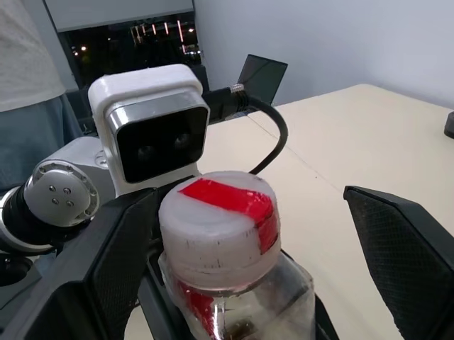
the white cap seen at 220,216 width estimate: 3.3 centimetres.
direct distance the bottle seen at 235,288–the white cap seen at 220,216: 2.1 centimetres.
